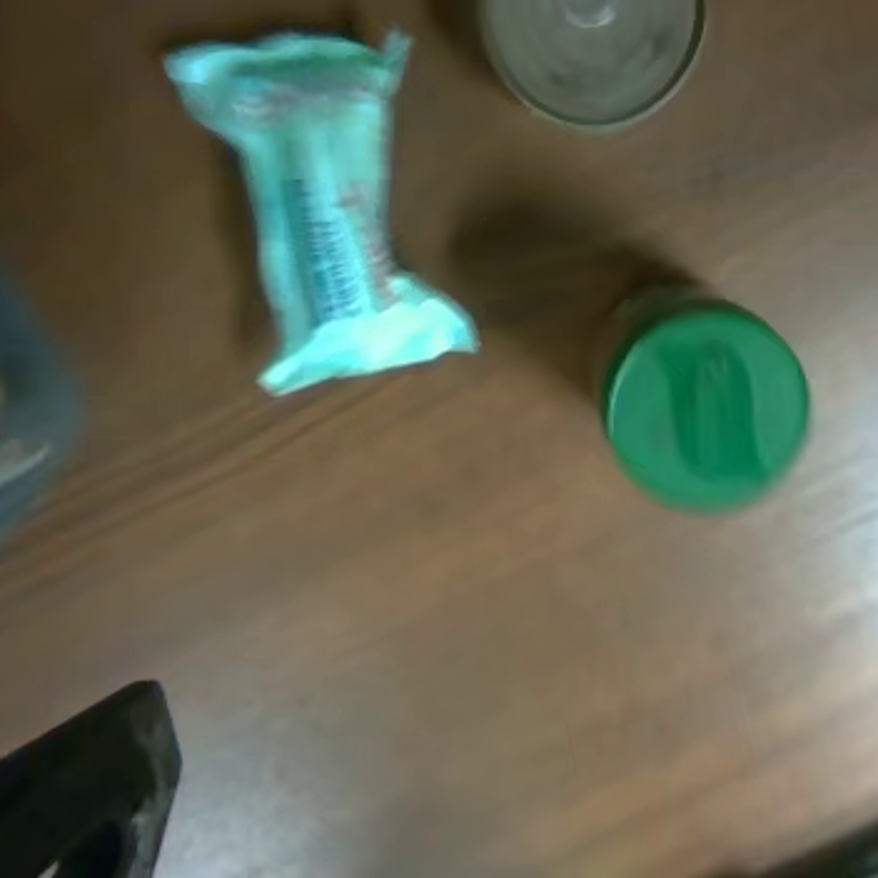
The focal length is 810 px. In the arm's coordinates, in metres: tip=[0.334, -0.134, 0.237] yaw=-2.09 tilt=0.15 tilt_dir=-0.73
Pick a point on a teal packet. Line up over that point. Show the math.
Teal packet: pixel (293, 93)
Spot straight below the gripper: (543, 342)
Offset right in the picture ≈ -0.084 m
Offset up in the picture ≈ 0.091 m
Picture right, in the arm's axes = (cos(yaw), sin(yaw)) = (cos(-2.09), sin(-2.09)) = (-0.496, -0.868)
Picture up, in the arm's axes = (-sin(yaw), cos(yaw)) = (0.868, -0.496)
Move = offset right × picture right + offset up × picture up = -0.084 × (-0.496, -0.868) + 0.091 × (0.868, -0.496) = (0.121, 0.028) m
Goal = tip + move = (0.334, -0.134) + (0.121, 0.028) = (0.455, -0.106) m
Length of the move = √(0.121² + 0.028²) = 0.124 m
Already lined up (within 0.02 m)? 0.124 ≥ 0.02, so no
